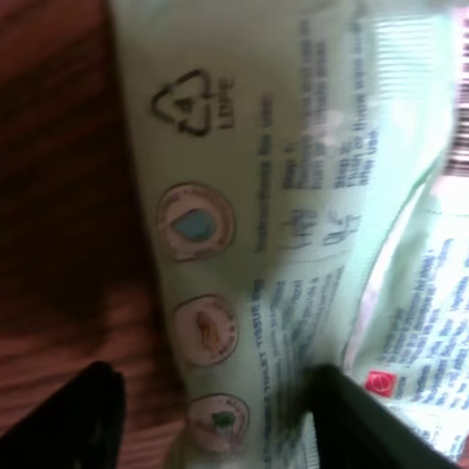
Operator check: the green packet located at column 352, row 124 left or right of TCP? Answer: right
